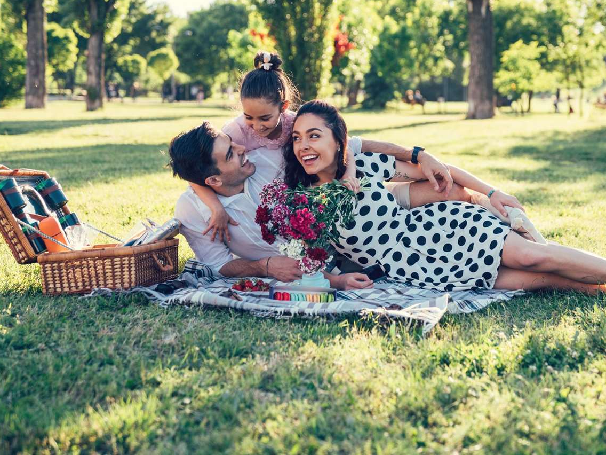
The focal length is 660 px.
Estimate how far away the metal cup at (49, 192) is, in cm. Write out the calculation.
Endpoints: (41, 179), (62, 208)
Actual size ≈ 24.8 cm
Size in the image = √((62 - 41)² + (208 - 179)²) = 36 px
Depth = focal length · actual size / size in the image = 660 · 24.8 / 36 = 454.7 cm
